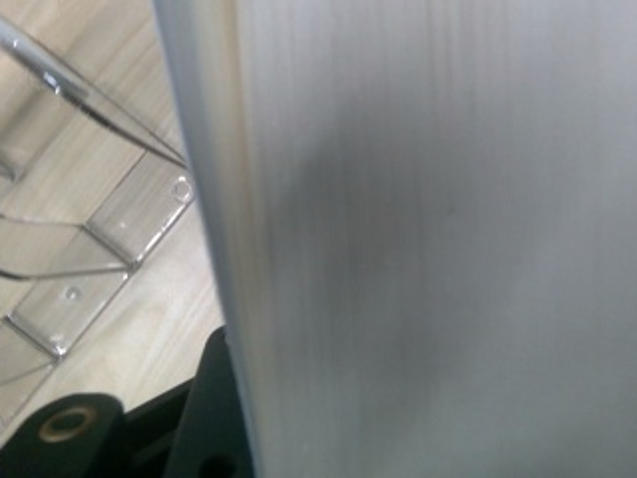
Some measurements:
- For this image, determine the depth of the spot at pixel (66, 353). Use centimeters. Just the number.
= 29.9
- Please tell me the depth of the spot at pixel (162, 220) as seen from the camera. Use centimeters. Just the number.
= 30.0
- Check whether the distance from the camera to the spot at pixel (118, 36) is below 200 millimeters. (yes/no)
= no
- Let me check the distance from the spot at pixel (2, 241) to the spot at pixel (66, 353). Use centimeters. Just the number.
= 8.6
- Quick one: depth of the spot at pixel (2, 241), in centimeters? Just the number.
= 30.0
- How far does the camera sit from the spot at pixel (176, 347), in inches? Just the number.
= 11.8
